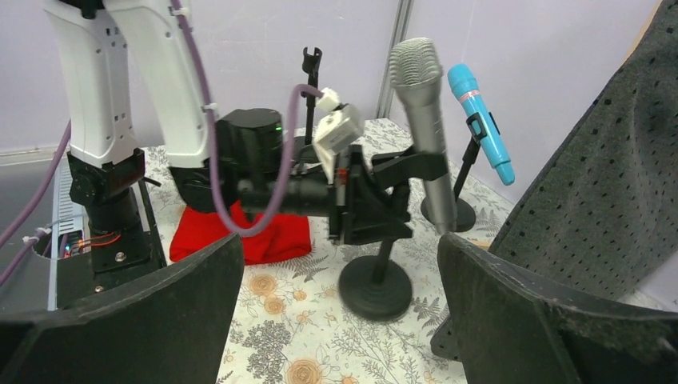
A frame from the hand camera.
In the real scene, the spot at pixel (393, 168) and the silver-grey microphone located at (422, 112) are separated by 6.6 centimetres, point to point.
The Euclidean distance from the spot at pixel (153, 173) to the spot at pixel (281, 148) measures 43.9 centimetres.
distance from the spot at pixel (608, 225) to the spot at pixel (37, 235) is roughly 73.7 centimetres
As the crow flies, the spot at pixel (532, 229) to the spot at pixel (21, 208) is 73.3 centimetres.
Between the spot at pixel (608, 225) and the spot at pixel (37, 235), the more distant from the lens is the spot at pixel (37, 235).
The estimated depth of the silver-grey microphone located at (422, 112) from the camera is 32.6 centimetres.
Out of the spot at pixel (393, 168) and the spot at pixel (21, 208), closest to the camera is the spot at pixel (393, 168).
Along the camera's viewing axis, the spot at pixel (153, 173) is 68.9 centimetres out.
